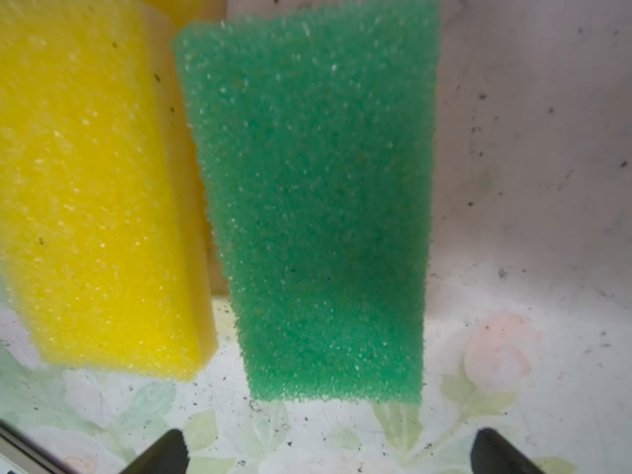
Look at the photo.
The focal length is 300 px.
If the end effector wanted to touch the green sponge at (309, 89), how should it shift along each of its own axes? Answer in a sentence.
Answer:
Move the gripper 0.6 cm to the left, 9.3 cm up and 2.7 cm forward.
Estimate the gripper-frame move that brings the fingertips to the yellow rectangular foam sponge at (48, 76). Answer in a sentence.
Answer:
Shift 7.9 cm to the left, 9.7 cm up and 3.2 cm forward.
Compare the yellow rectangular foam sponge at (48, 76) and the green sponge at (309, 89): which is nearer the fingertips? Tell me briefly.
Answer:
The nearer one: the green sponge.
